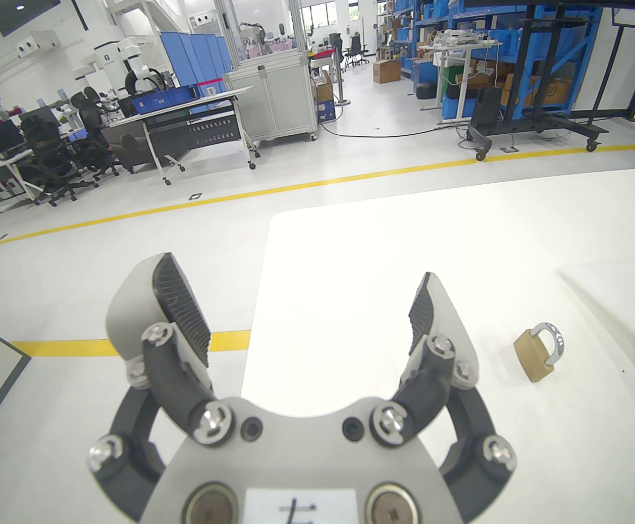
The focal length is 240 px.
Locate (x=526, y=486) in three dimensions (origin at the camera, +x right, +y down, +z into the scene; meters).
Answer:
(0.181, 0.194, 0.189)

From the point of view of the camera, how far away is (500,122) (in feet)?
6.708

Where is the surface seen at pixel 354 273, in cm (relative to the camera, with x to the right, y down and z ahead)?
(5.7, 1.8, 37.7)

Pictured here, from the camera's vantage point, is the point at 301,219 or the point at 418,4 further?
the point at 418,4

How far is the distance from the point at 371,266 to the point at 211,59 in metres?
7.937

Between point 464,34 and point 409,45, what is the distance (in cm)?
343.8

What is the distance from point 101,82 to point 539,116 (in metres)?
5.133

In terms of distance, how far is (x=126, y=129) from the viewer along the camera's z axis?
9.300ft

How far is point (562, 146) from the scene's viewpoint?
192.8cm

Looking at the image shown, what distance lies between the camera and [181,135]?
2.478 m

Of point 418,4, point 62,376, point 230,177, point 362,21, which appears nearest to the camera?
point 62,376

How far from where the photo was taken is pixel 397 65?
490.4cm

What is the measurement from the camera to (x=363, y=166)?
7.204 ft

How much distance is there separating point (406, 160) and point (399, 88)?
10.280 feet

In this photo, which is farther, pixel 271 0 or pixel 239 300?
pixel 271 0

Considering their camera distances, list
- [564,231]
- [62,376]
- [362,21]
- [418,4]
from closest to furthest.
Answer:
[564,231], [62,376], [418,4], [362,21]

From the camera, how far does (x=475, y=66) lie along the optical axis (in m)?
2.545

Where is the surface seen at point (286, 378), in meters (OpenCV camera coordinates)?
(-0.037, 0.138, 0.282)

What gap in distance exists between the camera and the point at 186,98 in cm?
219.6

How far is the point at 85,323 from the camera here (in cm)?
131.7

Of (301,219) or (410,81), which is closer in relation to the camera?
(301,219)

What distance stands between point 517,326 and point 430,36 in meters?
5.015

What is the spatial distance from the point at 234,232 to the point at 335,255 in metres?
1.481
